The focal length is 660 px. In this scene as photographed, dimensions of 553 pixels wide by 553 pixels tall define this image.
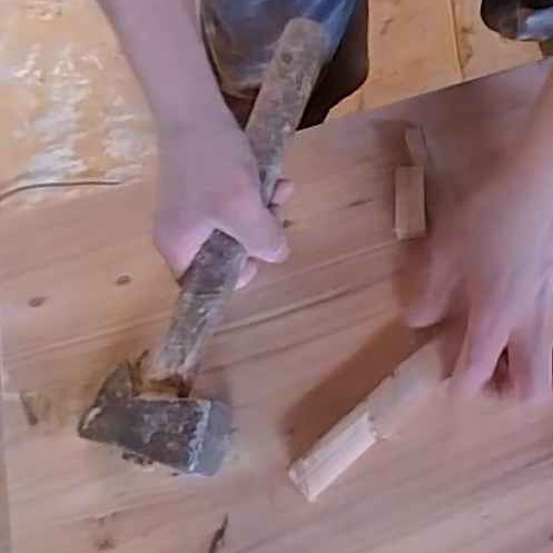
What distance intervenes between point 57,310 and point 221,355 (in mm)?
129

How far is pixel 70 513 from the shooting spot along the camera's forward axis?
42.6 centimetres

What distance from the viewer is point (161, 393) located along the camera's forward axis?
416mm

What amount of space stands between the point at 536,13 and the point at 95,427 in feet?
1.55

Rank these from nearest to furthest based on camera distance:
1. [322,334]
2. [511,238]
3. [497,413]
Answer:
[511,238] < [497,413] < [322,334]

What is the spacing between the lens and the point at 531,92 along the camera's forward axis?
50.9 centimetres

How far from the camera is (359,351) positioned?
17.22 inches

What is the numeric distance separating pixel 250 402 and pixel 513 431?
16.8 centimetres

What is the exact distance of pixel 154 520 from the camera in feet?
1.37

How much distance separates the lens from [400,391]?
40.5 centimetres

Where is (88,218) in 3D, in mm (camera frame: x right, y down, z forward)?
(-138, -44, 533)

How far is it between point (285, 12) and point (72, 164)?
0.78 metres

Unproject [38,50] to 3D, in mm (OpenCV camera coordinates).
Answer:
(-479, -469, 1462)

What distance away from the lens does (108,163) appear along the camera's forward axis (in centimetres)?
130.6

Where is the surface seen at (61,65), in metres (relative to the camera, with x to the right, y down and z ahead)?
(-0.424, -0.431, 1.428)

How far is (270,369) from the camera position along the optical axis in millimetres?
447

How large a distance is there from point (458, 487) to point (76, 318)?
0.938 ft

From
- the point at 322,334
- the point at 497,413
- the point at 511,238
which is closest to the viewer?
the point at 511,238

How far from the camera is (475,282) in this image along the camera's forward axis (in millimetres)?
368

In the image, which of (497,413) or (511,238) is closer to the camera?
(511,238)

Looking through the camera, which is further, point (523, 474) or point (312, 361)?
point (312, 361)

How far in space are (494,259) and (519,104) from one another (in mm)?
211

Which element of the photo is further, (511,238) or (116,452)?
(116,452)
